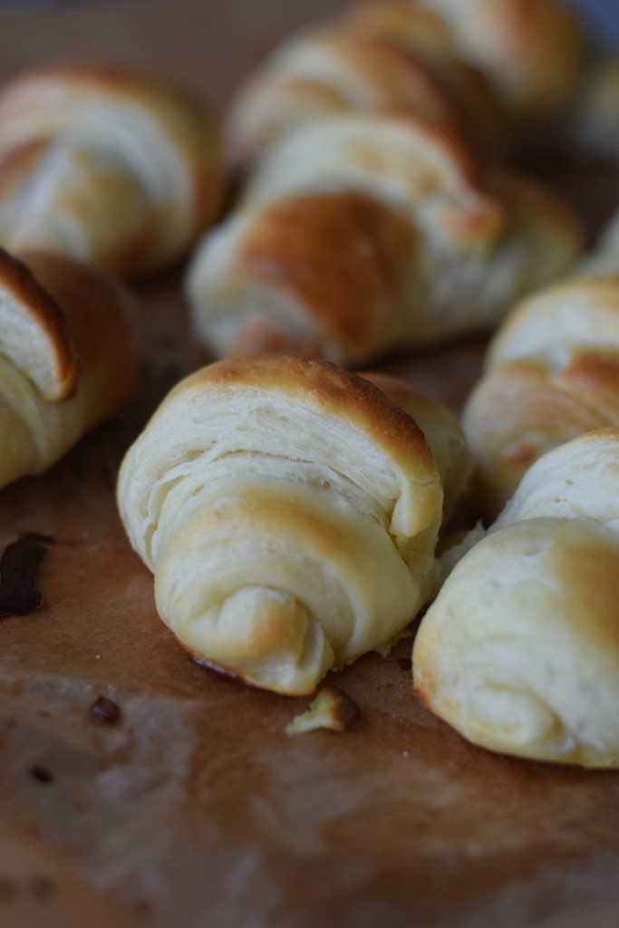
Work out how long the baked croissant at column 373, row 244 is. Probably 8.9 centimeters.
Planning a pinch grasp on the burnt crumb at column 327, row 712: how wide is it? About 0.7 centimeters, judging by the image.
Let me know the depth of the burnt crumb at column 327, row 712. It's 29.1 centimeters away.
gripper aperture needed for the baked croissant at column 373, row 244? I'd put it at 5.4 centimeters.
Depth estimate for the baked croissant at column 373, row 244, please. That's 40.0 centimeters.
